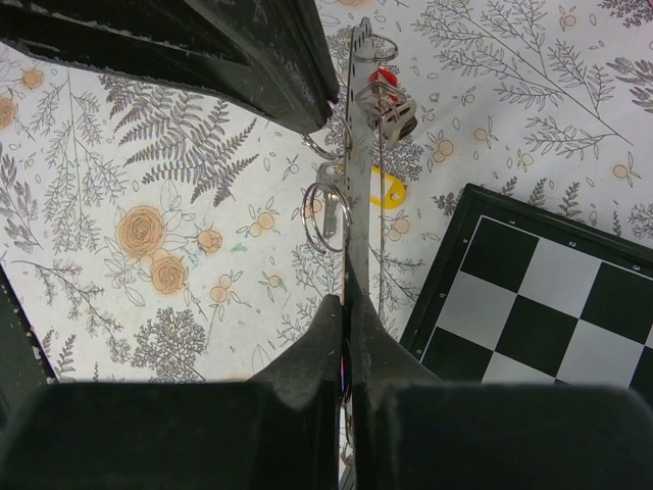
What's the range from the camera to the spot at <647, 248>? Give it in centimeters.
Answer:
23.3 cm
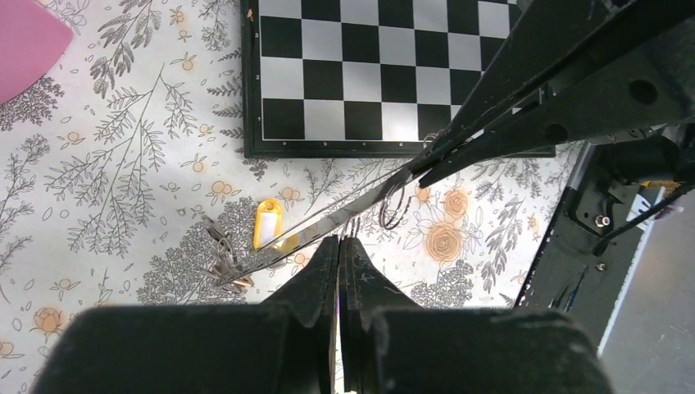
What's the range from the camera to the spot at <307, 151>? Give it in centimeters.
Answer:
30.6 cm
